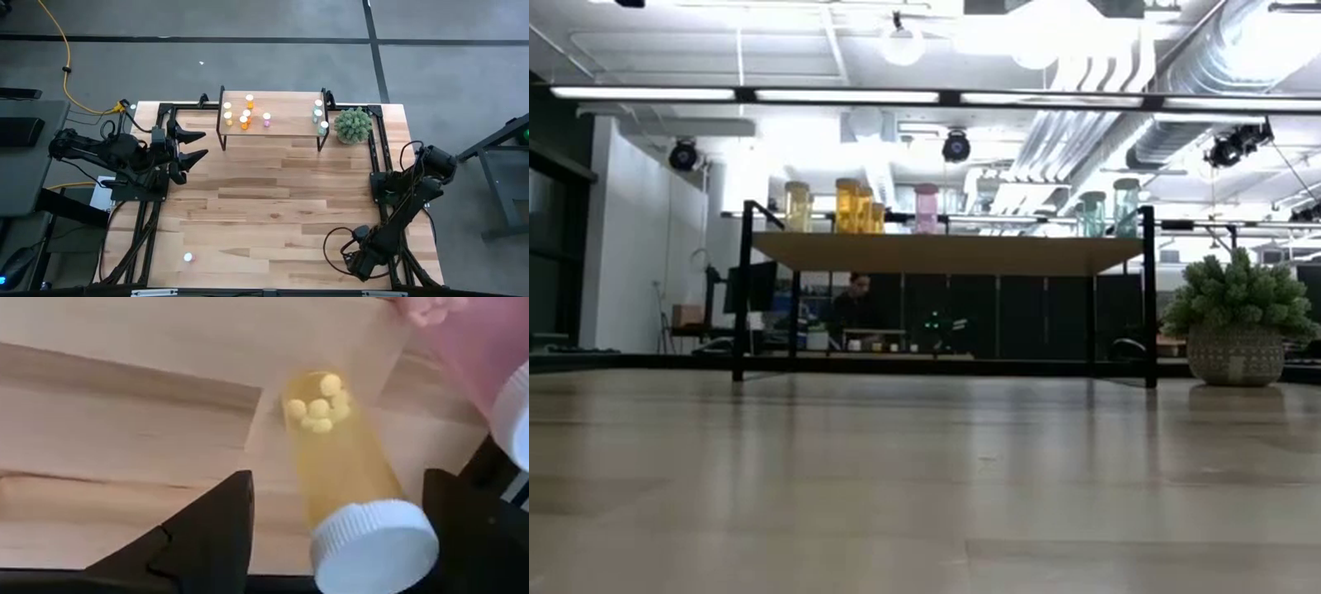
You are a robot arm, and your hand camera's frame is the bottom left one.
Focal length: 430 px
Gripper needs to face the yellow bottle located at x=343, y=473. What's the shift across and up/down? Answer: The offset is 0.2 centimetres to the left and 1.1 centimetres up.
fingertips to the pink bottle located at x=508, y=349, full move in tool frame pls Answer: That's 2.7 centimetres to the right, 3.9 centimetres up and 1.8 centimetres back.
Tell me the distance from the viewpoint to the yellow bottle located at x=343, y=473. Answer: I'd say 9.3 centimetres.
